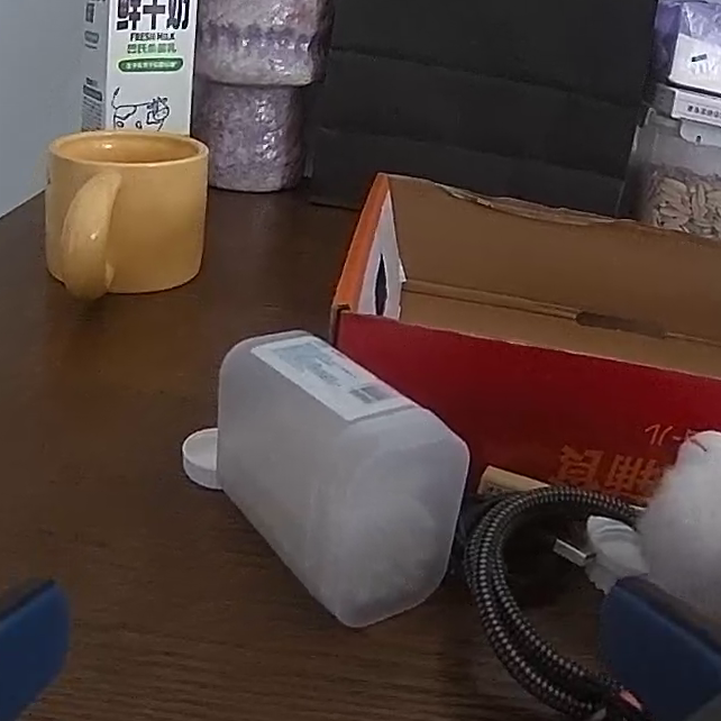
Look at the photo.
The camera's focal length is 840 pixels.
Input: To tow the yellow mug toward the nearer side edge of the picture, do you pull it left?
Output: yes
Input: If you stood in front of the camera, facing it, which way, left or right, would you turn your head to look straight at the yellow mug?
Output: right
